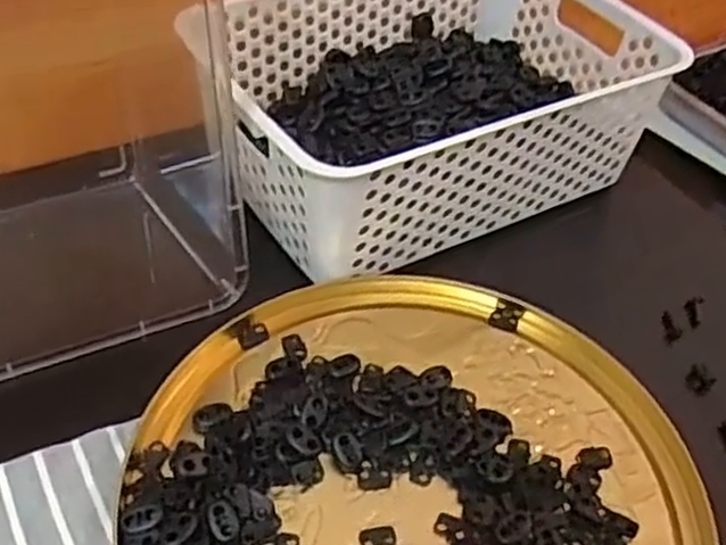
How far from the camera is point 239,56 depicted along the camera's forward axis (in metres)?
0.600

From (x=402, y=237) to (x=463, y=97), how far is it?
155mm

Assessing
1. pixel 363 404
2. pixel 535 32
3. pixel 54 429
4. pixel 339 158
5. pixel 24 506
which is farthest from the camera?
pixel 535 32

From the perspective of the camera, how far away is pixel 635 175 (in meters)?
0.640

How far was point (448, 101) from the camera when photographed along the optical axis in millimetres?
617

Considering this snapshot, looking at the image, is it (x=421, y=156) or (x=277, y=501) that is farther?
(x=421, y=156)

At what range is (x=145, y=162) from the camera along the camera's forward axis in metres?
0.589

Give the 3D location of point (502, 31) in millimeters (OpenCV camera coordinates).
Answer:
(118, -203, 704)

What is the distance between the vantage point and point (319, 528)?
41.3 centimetres

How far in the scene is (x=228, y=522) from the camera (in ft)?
1.313

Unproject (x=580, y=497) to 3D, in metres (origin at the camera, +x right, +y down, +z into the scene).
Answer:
(0.115, 0.118, 0.431)

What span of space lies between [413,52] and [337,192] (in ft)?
0.749

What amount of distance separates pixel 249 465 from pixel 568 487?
16.9 cm

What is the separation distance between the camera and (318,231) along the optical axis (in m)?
0.497

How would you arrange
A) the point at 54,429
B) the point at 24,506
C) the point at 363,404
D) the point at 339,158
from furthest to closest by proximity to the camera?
the point at 339,158
the point at 54,429
the point at 363,404
the point at 24,506

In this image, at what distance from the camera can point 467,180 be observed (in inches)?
20.60

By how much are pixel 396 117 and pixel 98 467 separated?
321mm

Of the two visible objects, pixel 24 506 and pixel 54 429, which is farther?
pixel 54 429

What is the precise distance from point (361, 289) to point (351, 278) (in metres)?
0.010

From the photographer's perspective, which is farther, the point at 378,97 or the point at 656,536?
the point at 378,97

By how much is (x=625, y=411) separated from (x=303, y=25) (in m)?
0.356

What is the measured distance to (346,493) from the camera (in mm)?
428

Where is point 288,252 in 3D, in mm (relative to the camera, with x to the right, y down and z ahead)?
(-50, -14, 548)
